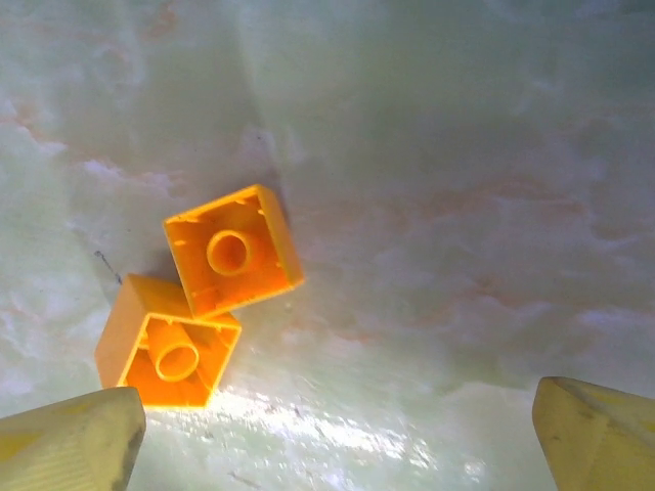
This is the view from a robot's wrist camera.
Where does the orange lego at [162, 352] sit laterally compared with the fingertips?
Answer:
left 51 mm
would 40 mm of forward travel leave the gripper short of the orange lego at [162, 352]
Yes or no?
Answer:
no
